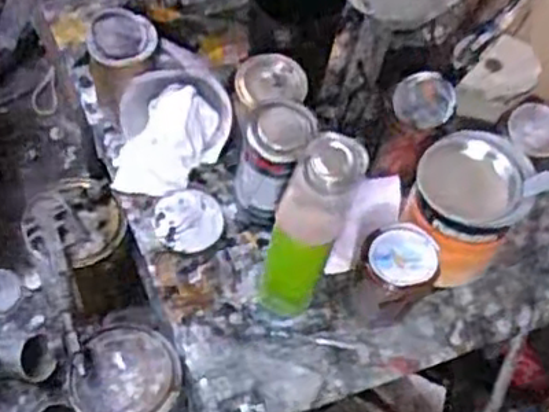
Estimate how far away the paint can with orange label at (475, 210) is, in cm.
85.5
